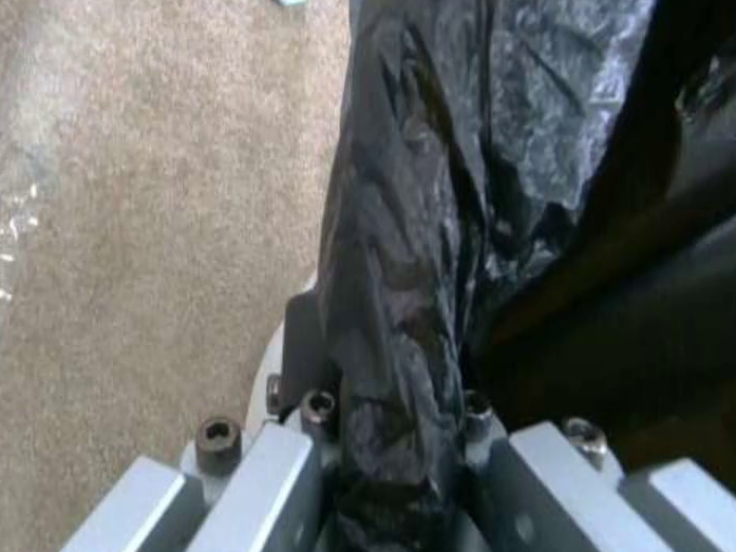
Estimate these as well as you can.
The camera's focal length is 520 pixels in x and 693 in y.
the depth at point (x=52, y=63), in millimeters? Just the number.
334
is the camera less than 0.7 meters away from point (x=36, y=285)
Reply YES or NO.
YES
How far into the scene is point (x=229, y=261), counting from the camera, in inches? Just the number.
14.7
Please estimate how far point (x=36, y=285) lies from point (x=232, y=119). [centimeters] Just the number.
17.3
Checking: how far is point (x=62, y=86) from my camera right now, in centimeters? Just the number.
33.5
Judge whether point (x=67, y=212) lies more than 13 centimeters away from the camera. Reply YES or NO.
YES
